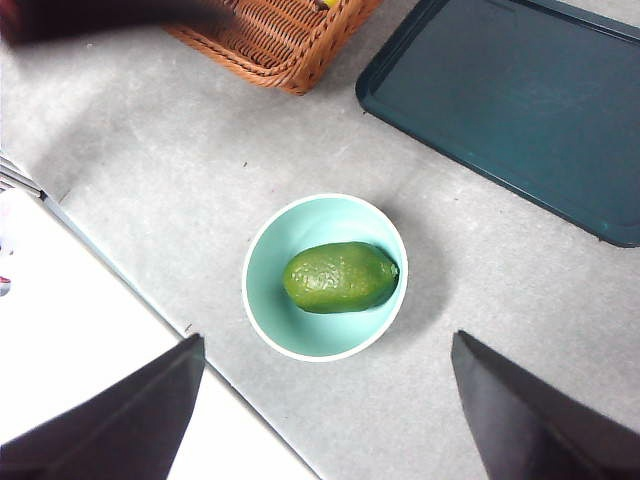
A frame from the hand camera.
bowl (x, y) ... (275, 250)
